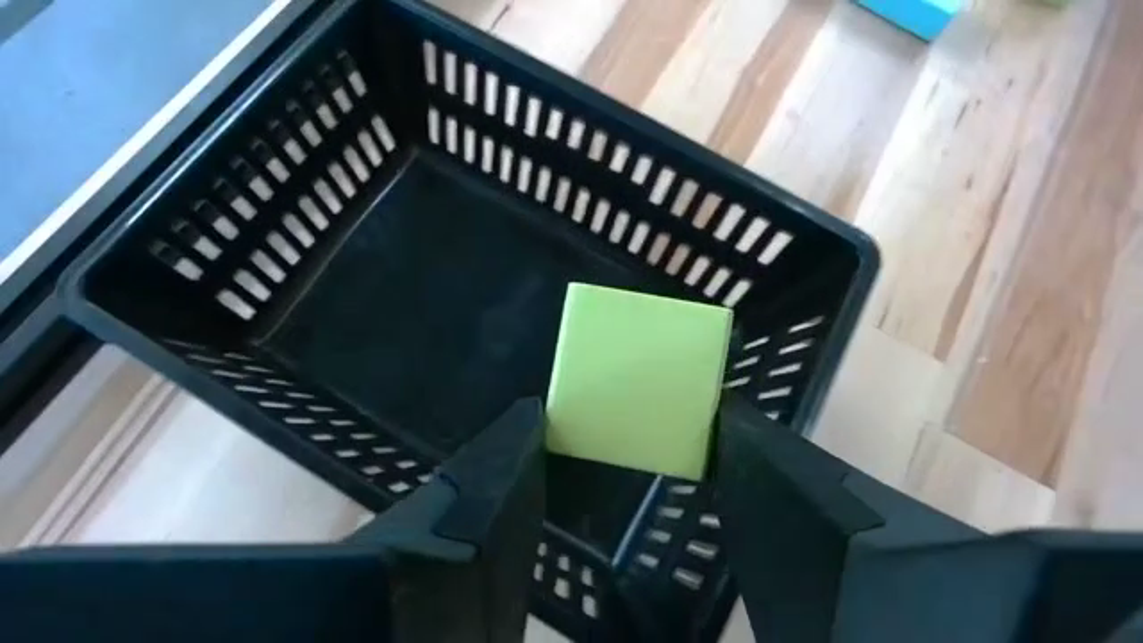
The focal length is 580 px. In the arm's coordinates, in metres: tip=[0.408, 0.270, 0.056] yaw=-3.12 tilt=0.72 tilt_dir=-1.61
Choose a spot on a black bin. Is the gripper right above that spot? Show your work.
Black bin: at (590, 170)
Spot straight below the gripper: (629, 427)
Offset right in the image ≈ -0.005 m
Offset up in the image ≈ 0.079 m
Image right, in the arm's axes = (cos(yaw), sin(yaw)) = (cos(-3.12), sin(-3.12)) = (-1.000, -0.022)
Image up, in the arm's axes = (-sin(yaw), cos(yaw)) = (0.022, -1.000)
Move = offset right × image right + offset up × image up = -0.005 × (-1.000, -0.022) + 0.079 × (0.022, -1.000) = (0.007, -0.079) m
New position = tip + move = (0.408, 0.270) + (0.007, -0.079) = (0.415, 0.191) m
Length of the move = √(0.007² + (-0.079)²) = 0.079 m
Lined up (within 0.02 m)? 0.079 ≥ 0.02, so no
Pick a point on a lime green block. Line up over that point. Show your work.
Lime green block: at (638, 372)
Spot straight below the gripper: (629, 427)
Offset right in the image ≈ -0.001 m
Offset up in the image ≈ 0.007 m
Image right, in the arm's axes = (cos(yaw), sin(yaw)) = (cos(-3.12), sin(-3.12)) = (-1.000, -0.022)
Image up, in the arm's axes = (-sin(yaw), cos(yaw)) = (0.022, -1.000)
Move = offset right × image right + offset up × image up = -0.001 × (-1.000, -0.022) + 0.007 × (0.022, -1.000) = (0.001, -0.007) m
New position = tip + move = (0.408, 0.270) + (0.001, -0.007) = (0.409, 0.263) m
Length of the move = √(0.001² + (-0.007)²) = 0.007 m
Lined up already (within 0.02 m)? 0.007 < 0.02, so yes
